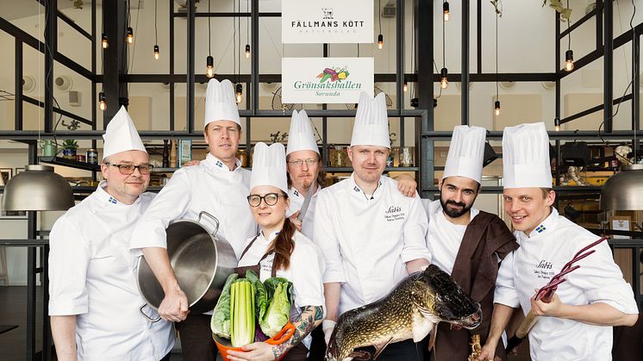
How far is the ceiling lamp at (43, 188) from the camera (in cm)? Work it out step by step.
Edge pixels: (3, 192), (72, 191)
True size ~ 35.7 cm
Size in the image = sqrt((72 - 3)**2 + (192 - 191)**2) = 69 px
Focal length ~ 480 px
Distance = focal length * true size / size in the image = 480 * 35.7 / 69 = 248.3 cm
